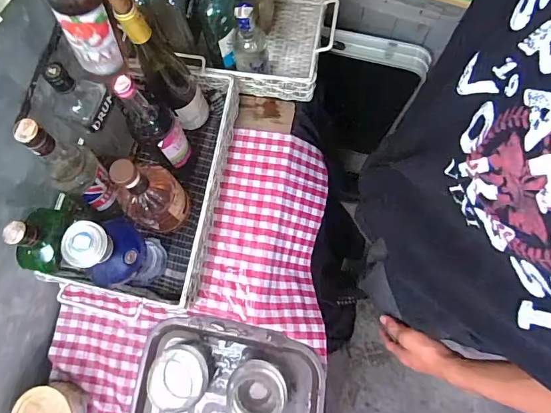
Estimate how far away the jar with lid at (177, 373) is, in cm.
63.9
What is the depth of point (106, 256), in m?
0.530
